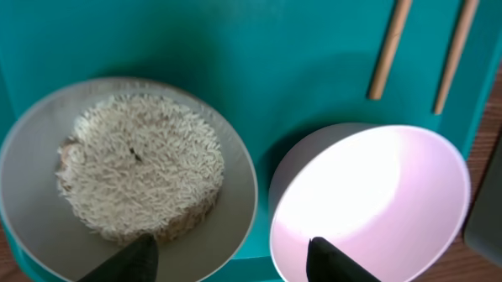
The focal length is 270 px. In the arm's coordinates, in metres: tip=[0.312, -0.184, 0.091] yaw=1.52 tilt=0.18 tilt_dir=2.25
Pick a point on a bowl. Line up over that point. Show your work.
Bowl: at (370, 185)
Where the gripper would land: (215, 165)
Gap right in the picture ≈ 0.106 m
Gap up in the picture ≈ -0.020 m
Picture right, in the arm's axes = (cos(yaw), sin(yaw)) = (cos(1.52), sin(1.52)) = (0.051, 0.999)
Picture up, in the arm's axes = (-sin(yaw), cos(yaw)) = (-0.999, 0.051)
Move = gap right · picture right + gap up · picture up = 0.106 · (0.051, 0.999) + (-0.020) · (-0.999, 0.051) = (0.025, 0.105) m
Goal = tip + move = (0.312, -0.184) + (0.025, 0.105) = (0.337, -0.079) m
Distance to move = √(0.025² + 0.105²) = 0.108 m
Lined up before moving (within 0.02 m)? 0.108 ≥ 0.02, so no
